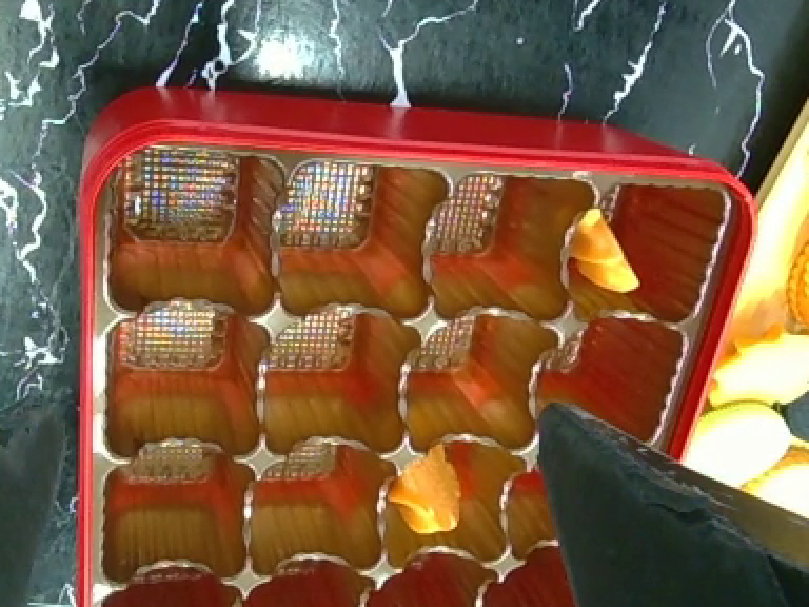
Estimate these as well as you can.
> How far is the fingertip position from the red grid box at <376, 125>?
approximately 98mm
